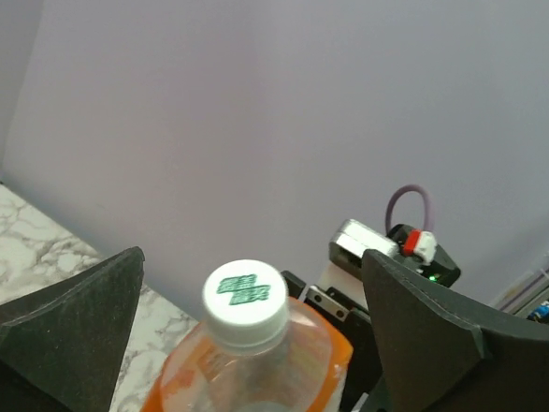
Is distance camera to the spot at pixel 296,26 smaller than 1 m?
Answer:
yes
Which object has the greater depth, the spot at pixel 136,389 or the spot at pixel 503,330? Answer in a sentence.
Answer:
Given the spot at pixel 136,389 and the spot at pixel 503,330, the farther one from the lens is the spot at pixel 136,389.
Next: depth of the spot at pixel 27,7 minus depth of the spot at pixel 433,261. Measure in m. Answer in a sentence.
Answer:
Seen from the camera, the spot at pixel 27,7 lies further off than the spot at pixel 433,261 by about 0.360 m.
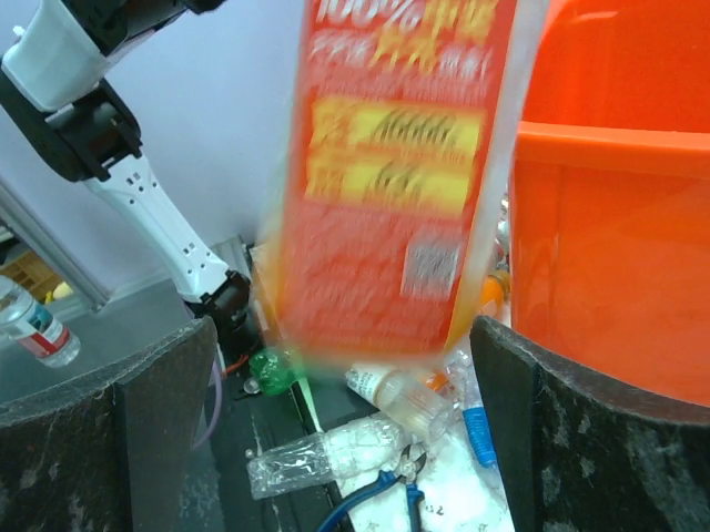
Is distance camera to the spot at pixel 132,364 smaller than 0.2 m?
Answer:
yes
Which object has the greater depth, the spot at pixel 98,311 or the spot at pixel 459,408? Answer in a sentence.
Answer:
Given the spot at pixel 98,311 and the spot at pixel 459,408, the farther one from the lens is the spot at pixel 98,311.
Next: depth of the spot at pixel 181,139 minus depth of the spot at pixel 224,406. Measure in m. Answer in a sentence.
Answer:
Seen from the camera, the spot at pixel 181,139 lies further off than the spot at pixel 224,406 by about 0.131 m.
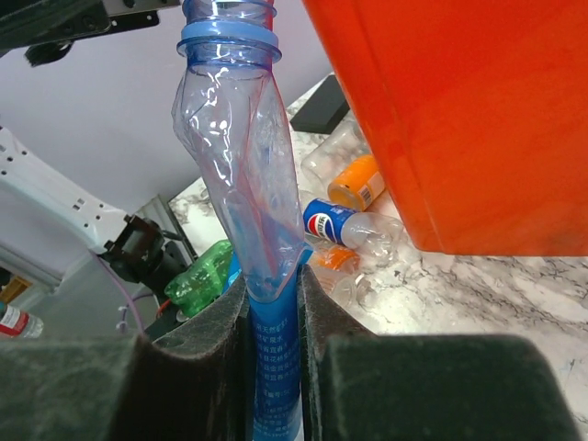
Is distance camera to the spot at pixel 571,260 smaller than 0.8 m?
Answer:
yes
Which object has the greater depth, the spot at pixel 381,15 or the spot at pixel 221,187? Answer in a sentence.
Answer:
Given the spot at pixel 381,15 and the spot at pixel 221,187, the farther one from the lens is the spot at pixel 381,15.
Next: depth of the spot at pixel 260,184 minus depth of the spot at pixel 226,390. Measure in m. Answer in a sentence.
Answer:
Seen from the camera, the spot at pixel 260,184 lies further off than the spot at pixel 226,390 by about 0.040 m.
